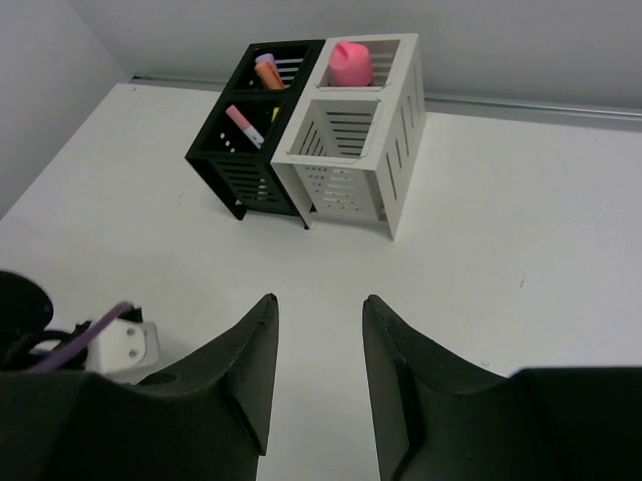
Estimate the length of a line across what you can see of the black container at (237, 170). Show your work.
Physical size ≈ 22.5 cm
Edges: (237, 218), (263, 43)
Size in the image = √((263 - 237)² + (218 - 43)²) = 177 px
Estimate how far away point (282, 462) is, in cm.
37.1
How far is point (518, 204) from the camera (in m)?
0.434
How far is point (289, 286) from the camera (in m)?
0.463
